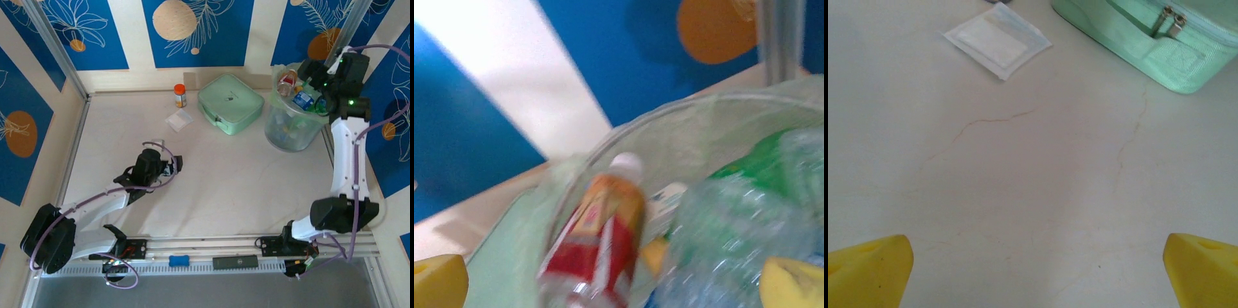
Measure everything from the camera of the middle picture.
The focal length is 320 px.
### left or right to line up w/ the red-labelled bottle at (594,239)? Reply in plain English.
Hmm, left.

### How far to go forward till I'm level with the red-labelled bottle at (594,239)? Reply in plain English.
That'd be 9.5 cm.

